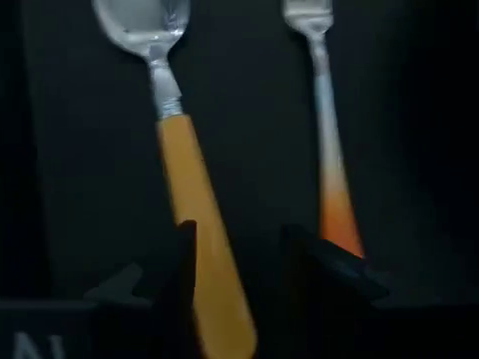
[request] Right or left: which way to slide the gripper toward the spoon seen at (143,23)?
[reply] Left.
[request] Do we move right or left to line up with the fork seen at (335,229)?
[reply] Right.
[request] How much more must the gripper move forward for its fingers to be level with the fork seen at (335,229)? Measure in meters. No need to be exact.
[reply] 0.02 m.
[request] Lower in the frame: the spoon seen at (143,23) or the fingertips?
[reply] The fingertips.
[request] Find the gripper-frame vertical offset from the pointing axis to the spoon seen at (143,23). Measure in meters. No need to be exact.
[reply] Up by 0.07 m.
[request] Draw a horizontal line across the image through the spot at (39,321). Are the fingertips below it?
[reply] No.
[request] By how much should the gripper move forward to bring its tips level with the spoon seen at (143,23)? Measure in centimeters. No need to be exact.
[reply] 7 cm.
